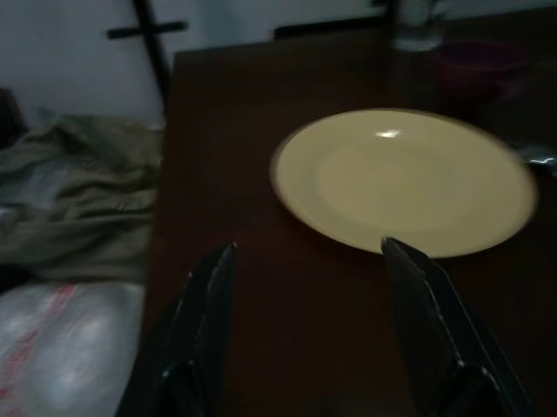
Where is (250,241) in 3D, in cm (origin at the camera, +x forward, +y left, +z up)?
(29.8, 2.6, -2.9)

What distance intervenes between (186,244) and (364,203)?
0.160m

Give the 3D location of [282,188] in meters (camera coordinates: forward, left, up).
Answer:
(0.319, -0.001, 0.016)

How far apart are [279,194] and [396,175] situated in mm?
115

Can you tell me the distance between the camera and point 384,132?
0.389m

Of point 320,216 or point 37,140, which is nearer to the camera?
point 320,216

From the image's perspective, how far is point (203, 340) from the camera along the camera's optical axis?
7.1 cm

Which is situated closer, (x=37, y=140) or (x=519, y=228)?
(x=519, y=228)

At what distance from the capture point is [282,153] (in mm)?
358

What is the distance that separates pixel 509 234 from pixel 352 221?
0.117 meters

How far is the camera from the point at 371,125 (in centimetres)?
39.6

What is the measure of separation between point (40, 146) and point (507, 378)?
45.11 inches

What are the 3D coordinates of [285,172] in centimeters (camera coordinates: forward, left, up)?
(33.8, -0.4, 3.3)

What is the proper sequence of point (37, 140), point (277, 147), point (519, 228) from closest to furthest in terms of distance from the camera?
point (519, 228), point (277, 147), point (37, 140)

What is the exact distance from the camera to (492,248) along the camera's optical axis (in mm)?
279

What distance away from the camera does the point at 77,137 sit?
3.004ft

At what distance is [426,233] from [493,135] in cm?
19.2

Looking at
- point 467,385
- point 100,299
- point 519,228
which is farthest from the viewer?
point 100,299

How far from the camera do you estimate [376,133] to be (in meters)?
0.389

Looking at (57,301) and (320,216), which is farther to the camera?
(57,301)

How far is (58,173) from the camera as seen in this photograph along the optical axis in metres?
0.915

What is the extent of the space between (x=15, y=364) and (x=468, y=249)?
2.814 feet

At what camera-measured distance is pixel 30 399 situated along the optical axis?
27.30 inches
